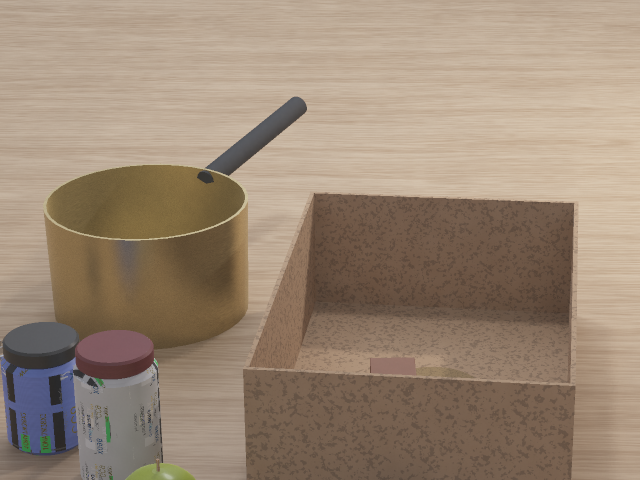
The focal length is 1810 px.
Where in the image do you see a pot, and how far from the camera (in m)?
(156, 272), 1.697 m

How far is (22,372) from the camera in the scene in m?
1.514

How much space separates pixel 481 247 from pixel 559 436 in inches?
15.14

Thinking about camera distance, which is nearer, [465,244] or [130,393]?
[130,393]

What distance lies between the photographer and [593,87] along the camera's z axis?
243.2cm

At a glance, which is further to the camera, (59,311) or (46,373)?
(59,311)

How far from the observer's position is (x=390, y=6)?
2.806 metres

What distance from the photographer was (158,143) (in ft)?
7.395

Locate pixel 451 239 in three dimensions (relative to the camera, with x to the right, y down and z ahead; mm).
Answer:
(128, 0, 1770)

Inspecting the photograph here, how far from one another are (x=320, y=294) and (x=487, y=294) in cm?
16.7

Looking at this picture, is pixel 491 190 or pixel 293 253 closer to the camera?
pixel 293 253

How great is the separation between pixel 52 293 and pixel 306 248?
26.6cm

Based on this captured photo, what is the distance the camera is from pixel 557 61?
2.539m

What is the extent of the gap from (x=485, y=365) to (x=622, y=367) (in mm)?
127

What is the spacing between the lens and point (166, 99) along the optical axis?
2410 mm

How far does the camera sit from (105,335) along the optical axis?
4.868ft

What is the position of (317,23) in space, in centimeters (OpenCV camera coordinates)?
(-0.4, -32.6, 272.6)

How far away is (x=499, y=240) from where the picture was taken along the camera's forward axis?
5.785ft
